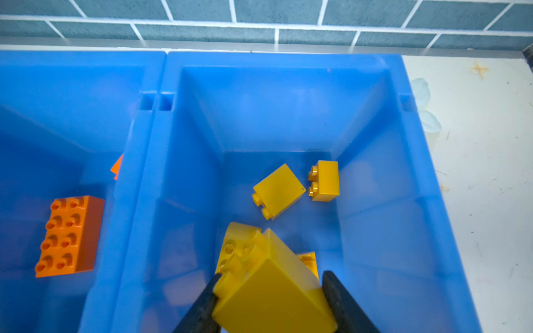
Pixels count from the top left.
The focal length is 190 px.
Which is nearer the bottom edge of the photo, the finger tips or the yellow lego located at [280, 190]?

the finger tips

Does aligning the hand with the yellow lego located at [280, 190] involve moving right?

yes

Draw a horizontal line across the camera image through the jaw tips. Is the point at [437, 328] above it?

no

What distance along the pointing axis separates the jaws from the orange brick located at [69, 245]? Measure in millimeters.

54 millimeters

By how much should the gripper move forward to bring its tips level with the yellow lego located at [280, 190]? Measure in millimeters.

86 millimeters

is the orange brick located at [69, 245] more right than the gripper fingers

no

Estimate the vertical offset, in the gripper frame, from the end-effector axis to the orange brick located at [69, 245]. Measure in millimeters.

down by 37 millimeters

